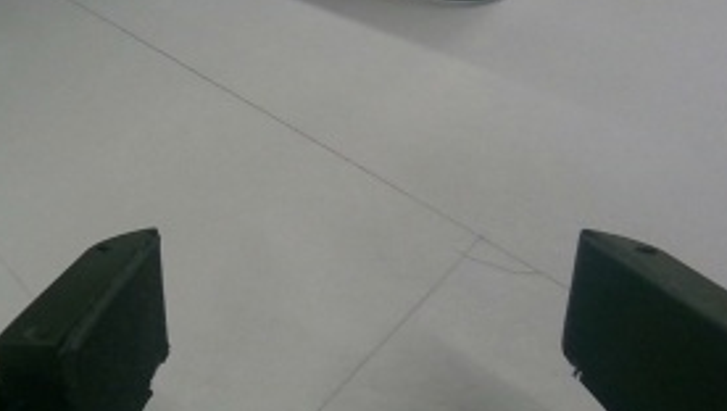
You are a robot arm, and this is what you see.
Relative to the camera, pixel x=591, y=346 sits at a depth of 0.095 m.
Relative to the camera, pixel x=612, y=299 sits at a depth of 0.089 m.
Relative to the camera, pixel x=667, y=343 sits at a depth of 0.078 m.
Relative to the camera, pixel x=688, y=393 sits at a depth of 0.075 m.
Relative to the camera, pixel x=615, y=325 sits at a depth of 0.089 m.
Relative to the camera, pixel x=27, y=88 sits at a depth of 0.217 m.
